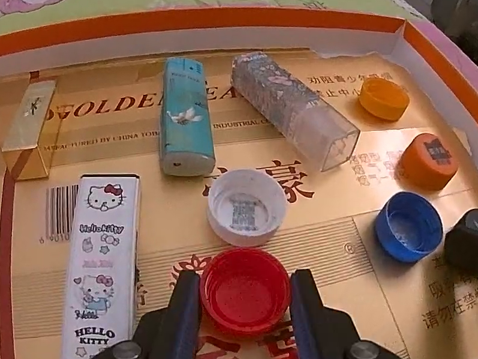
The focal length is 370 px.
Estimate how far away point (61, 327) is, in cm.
10.3
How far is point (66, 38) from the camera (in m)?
0.186
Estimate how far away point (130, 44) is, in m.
0.203
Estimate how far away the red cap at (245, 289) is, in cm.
12.6
